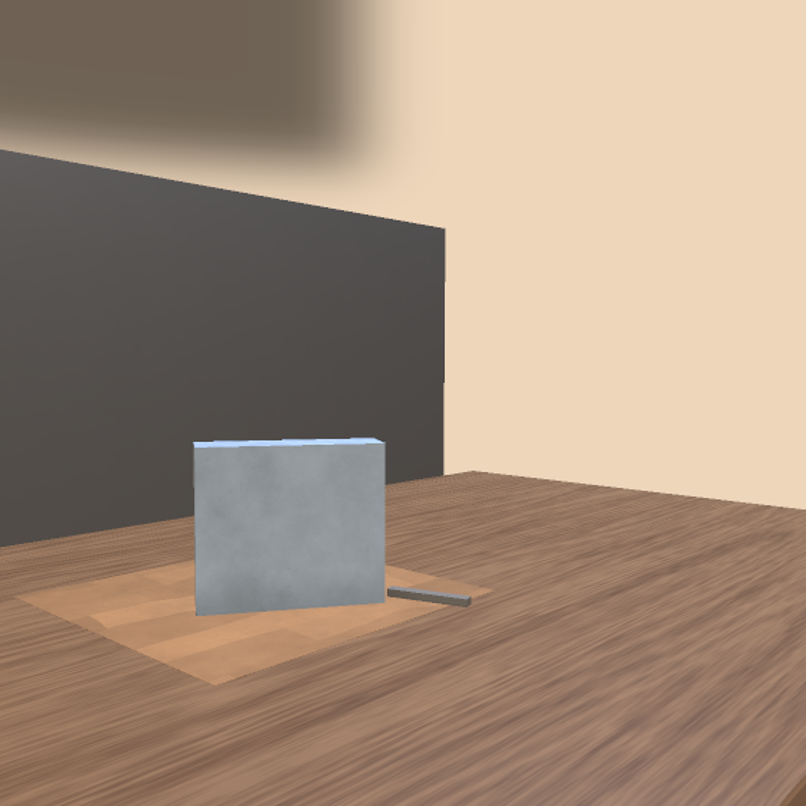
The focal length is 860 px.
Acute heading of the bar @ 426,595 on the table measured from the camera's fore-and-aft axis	65 deg
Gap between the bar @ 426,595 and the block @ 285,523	0.7 cm
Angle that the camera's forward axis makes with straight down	87 deg
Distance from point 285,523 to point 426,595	15.0 cm
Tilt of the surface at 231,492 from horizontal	90 deg
